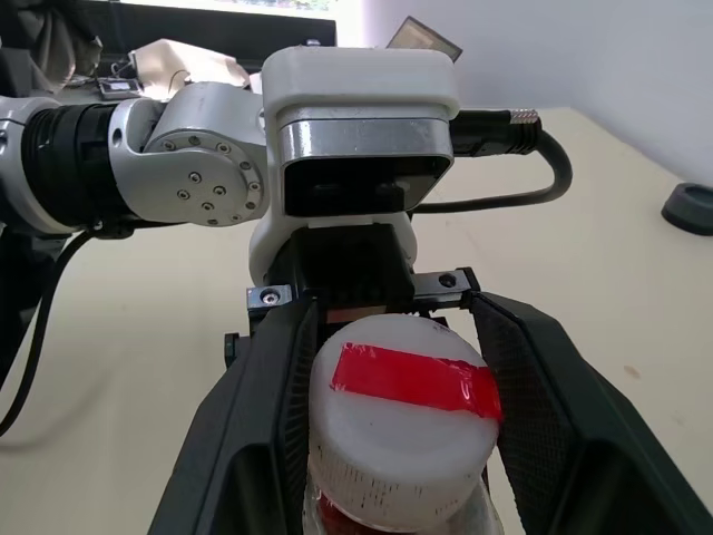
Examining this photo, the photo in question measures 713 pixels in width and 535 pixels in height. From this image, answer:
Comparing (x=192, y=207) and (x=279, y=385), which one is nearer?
(x=279, y=385)

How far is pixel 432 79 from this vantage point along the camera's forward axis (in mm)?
102

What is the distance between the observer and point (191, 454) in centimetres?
6.0

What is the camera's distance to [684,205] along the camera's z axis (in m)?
0.507

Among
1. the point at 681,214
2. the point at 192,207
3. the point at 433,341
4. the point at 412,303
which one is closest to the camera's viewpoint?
the point at 433,341

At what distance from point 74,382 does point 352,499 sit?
266mm

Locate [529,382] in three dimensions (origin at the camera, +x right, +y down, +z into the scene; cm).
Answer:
(3.0, 1.9, 7.4)

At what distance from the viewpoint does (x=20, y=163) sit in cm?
20.1

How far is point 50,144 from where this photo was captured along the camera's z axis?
0.657 ft

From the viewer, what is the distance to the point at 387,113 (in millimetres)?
101

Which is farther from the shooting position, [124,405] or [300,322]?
[124,405]

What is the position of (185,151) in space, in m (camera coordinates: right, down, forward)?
(-0.075, -0.053, 0.197)

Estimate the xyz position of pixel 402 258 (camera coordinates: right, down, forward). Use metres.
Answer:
(0.016, -0.003, 0.135)

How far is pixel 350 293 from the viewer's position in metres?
0.130

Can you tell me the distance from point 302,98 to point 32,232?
205 millimetres

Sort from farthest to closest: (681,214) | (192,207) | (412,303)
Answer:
1. (681,214)
2. (192,207)
3. (412,303)

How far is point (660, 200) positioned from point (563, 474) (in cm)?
62.9

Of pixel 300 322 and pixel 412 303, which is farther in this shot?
pixel 412 303

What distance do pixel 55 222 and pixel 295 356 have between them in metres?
0.204

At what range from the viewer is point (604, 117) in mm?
755

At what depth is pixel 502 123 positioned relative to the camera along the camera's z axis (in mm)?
129

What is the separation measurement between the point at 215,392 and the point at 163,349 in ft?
0.863

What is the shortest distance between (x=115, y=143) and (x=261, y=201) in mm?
71
